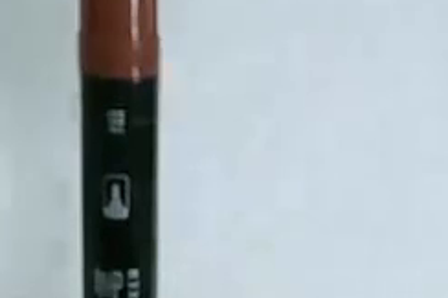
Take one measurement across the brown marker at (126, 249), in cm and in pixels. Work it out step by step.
Physical span ≈ 1.1 cm
Opposite edges: (83, 249), (156, 249)
Apparent span = 156 - 83 = 73 px
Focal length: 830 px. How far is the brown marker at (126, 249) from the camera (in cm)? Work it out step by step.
Distance = focal length * physical span / apparent span = 830 * 1.1 / 73 = 12.5 cm
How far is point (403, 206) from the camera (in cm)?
21.0
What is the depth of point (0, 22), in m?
0.180
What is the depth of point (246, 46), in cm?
19.7
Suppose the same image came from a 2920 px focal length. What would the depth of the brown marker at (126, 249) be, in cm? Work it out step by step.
Distance = focal length * physical span / apparent span = 2920 * 1.1 / 73 = 44.0 cm
